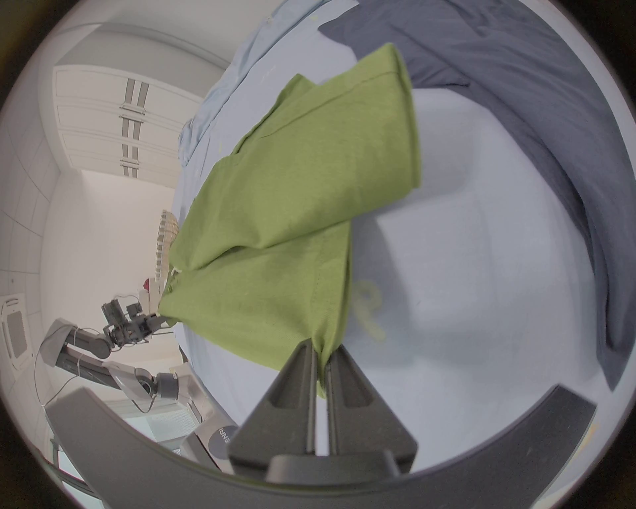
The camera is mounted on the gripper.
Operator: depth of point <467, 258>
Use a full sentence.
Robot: Point <467, 258> is at a depth of 65mm.
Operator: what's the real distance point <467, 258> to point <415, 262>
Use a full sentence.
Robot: As the crow flies, point <467, 258> to point <415, 262> is 26mm.
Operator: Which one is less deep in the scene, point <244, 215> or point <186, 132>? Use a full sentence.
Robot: Measured from the camera, the closer of point <244, 215> and point <186, 132> is point <244, 215>.
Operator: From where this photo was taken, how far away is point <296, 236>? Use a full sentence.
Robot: The z-distance from the camera to point <296, 236> is 113mm.
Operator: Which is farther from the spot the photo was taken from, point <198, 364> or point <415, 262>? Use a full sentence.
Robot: Between point <198, 364> and point <415, 262>, the more distant from the lens is point <198, 364>.
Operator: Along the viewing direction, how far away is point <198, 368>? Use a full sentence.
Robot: The distance between the lens and point <198, 368> is 305mm.
